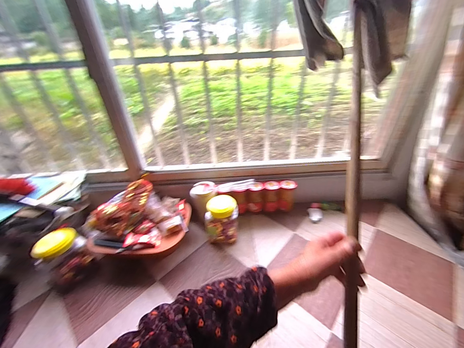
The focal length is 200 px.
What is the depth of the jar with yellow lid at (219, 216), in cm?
68.9
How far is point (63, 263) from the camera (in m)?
0.550
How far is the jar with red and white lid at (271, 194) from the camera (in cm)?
79.3
